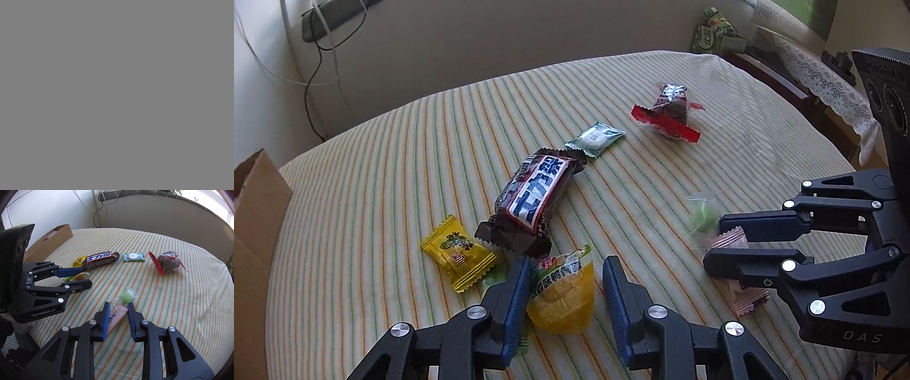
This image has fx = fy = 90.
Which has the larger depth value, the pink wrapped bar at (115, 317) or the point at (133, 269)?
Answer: the point at (133, 269)
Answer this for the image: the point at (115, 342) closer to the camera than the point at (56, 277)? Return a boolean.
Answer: true
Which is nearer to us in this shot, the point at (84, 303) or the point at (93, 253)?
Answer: the point at (84, 303)
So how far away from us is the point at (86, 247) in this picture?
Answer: 24.4cm
